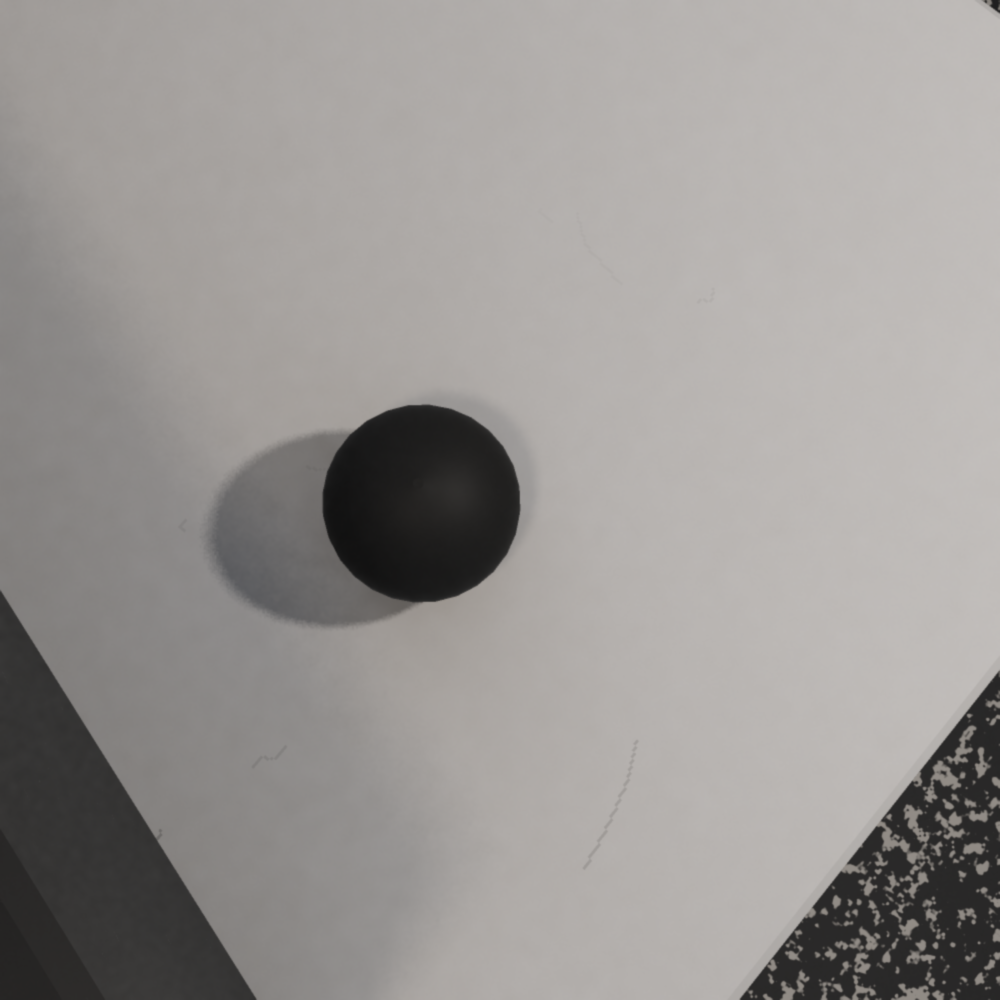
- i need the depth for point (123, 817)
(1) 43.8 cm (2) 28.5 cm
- 1
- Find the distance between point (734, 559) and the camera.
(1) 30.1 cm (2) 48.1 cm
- 2
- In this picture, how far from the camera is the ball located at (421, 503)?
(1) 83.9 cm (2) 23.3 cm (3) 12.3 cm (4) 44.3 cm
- 4
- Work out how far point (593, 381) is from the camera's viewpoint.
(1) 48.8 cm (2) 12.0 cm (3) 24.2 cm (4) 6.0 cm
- 1
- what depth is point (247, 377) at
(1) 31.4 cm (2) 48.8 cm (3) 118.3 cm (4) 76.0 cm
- 2
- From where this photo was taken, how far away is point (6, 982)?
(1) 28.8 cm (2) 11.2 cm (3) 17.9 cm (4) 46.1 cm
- 4
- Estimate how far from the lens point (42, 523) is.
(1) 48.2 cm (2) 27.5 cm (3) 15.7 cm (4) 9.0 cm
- 1
